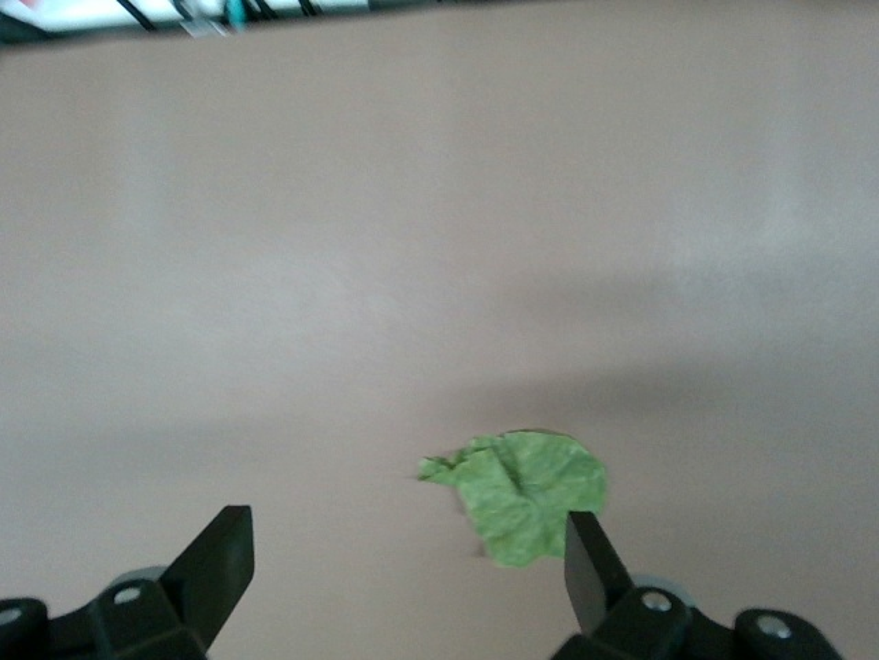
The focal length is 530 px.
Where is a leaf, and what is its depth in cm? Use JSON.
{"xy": [519, 480], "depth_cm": 42.0}
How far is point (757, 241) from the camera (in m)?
0.408
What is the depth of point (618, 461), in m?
0.419
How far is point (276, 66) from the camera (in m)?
0.415
